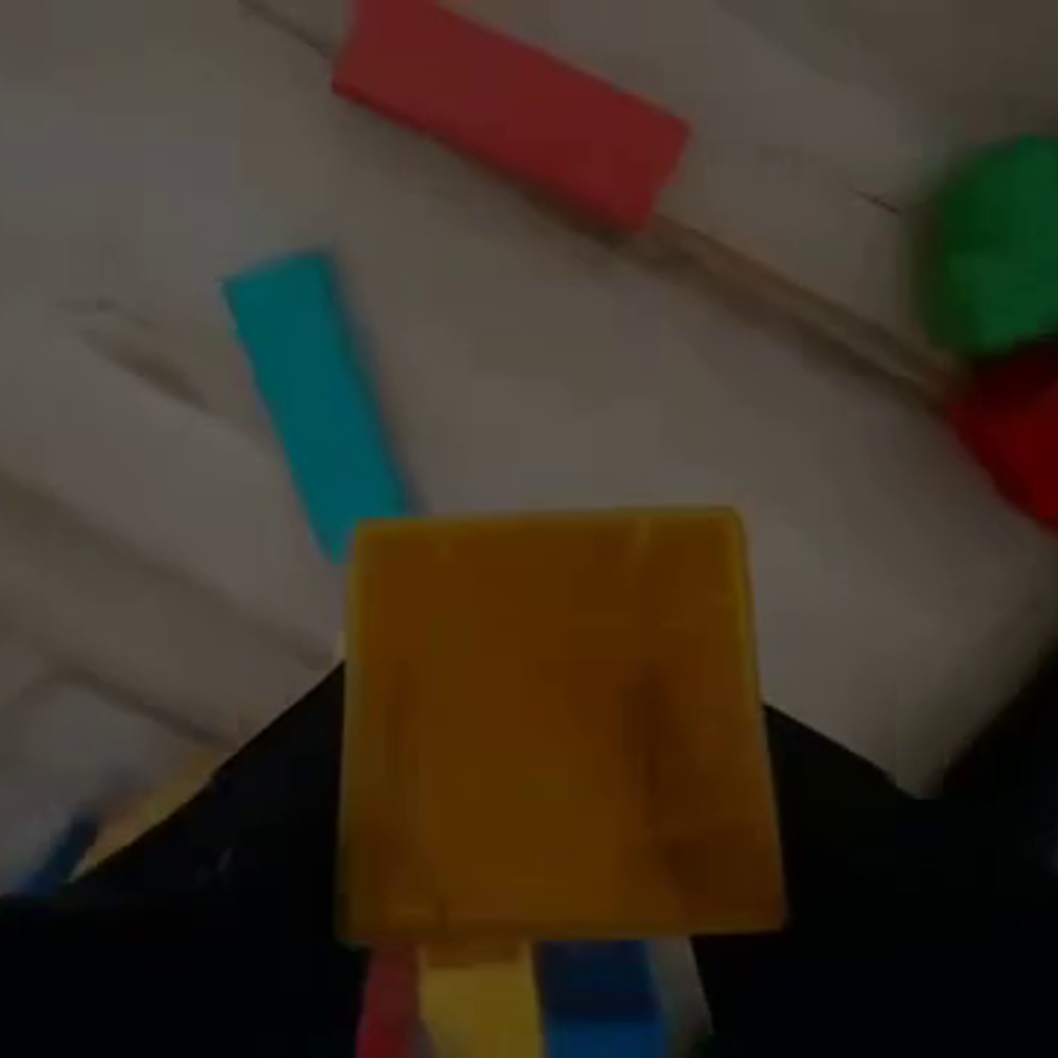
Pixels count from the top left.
more remote of the small blue block at (286, 295) and the orange block at (559, 818): The small blue block
the orange block at (559, 818) grasp width: 0.031 meters
